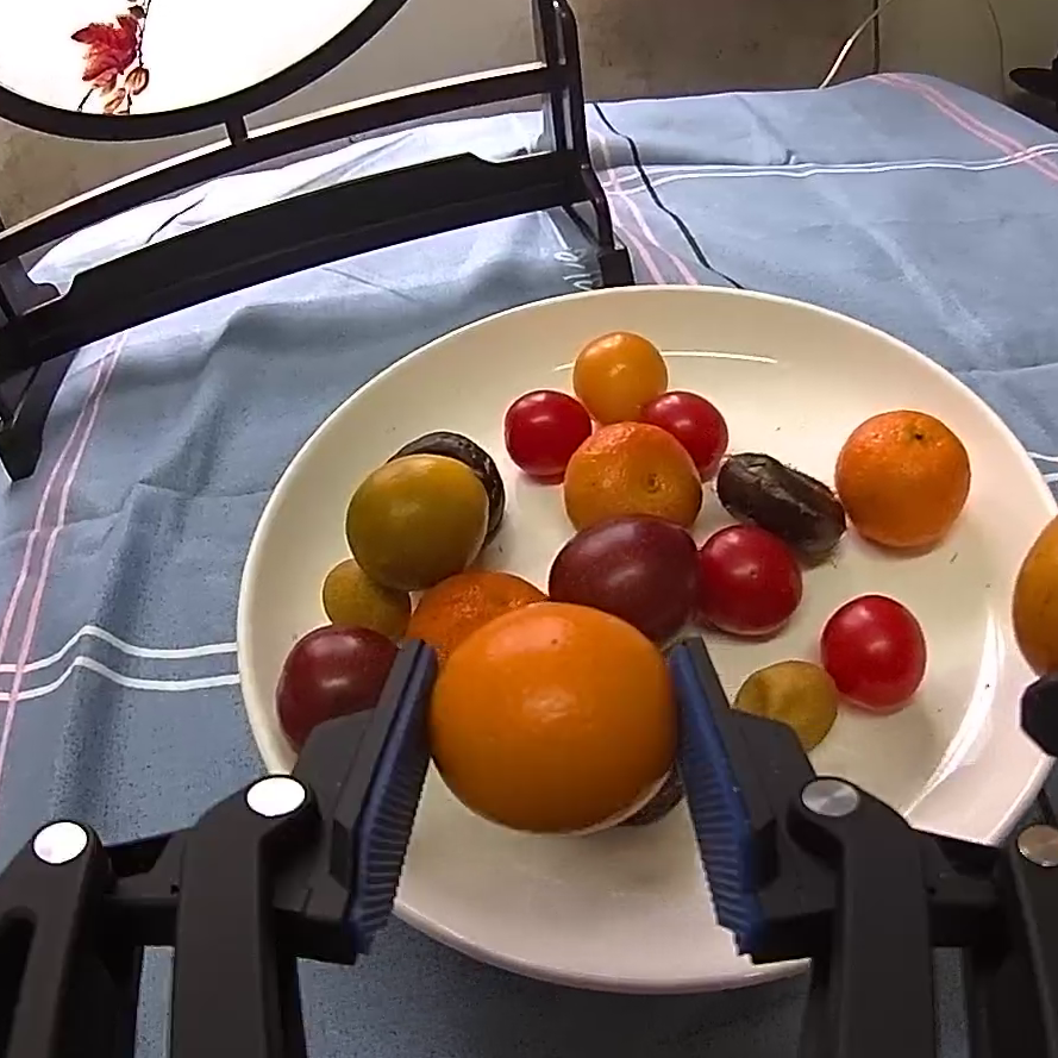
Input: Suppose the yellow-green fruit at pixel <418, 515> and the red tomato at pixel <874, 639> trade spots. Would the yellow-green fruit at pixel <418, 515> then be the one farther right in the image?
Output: yes
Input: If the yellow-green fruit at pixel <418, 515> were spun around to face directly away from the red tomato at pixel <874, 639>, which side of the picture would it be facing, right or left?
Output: left
